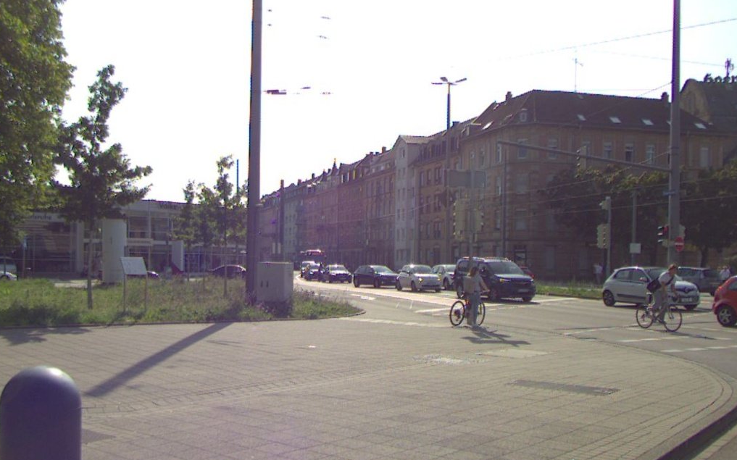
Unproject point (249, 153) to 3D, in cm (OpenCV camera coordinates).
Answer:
(-354, -217, 2123)

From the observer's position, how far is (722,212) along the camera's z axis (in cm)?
7278

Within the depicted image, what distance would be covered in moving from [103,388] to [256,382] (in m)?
1.94

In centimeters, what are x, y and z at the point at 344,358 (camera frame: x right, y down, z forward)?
(-39, 196, 1129)

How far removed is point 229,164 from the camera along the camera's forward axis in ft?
93.7

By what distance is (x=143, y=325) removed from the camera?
558 inches

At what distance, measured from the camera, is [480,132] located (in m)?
82.9

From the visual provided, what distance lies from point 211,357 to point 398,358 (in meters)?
3.04

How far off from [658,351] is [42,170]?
106 feet

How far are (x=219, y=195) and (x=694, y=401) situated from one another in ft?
73.1

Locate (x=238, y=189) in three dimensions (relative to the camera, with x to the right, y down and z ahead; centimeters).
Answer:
(-522, -157, 2829)

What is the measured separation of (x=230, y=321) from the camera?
54.0 ft

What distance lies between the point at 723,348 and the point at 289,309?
9738 millimetres

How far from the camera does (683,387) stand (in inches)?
365

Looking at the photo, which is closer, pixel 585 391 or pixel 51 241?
pixel 585 391

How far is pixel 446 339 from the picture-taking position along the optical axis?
49.9 ft

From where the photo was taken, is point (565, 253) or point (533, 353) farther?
point (565, 253)

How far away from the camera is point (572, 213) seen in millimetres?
69281

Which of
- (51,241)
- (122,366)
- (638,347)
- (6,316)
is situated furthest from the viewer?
(51,241)

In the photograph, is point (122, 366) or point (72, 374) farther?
point (122, 366)

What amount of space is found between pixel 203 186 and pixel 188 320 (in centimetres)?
1268

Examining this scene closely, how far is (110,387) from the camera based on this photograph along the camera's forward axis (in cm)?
798

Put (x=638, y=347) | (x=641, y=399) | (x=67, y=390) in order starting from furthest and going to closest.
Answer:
(x=638, y=347)
(x=641, y=399)
(x=67, y=390)
